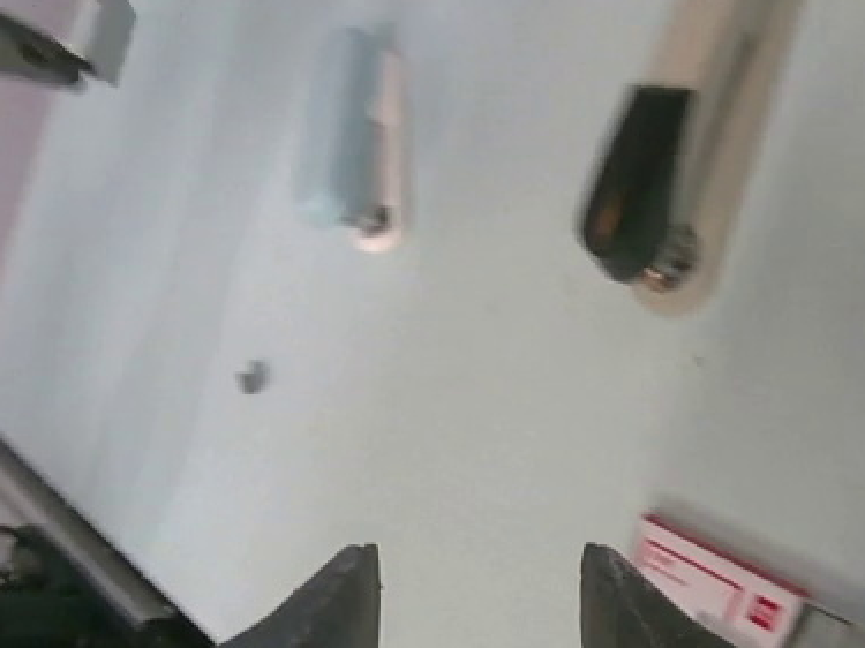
how far is the stapler at pixel (656, 213) off the gripper centerline, left or right? Tell me briefly.
2.4 in right, more or less.

